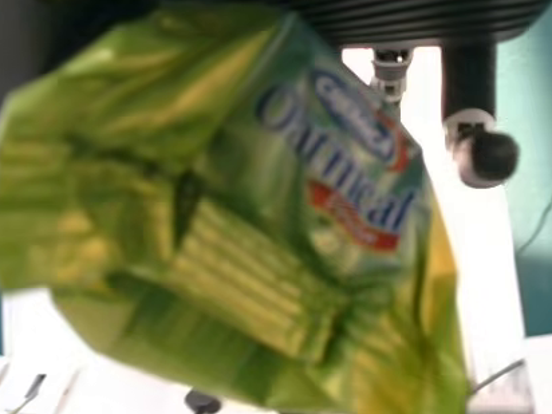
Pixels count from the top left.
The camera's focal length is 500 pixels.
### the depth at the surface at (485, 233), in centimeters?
57.5 cm

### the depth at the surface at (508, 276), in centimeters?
55.3 cm

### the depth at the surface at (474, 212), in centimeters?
58.4 cm

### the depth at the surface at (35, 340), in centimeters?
82.1 cm

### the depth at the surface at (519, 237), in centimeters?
55.6 cm

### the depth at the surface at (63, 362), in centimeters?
75.8 cm

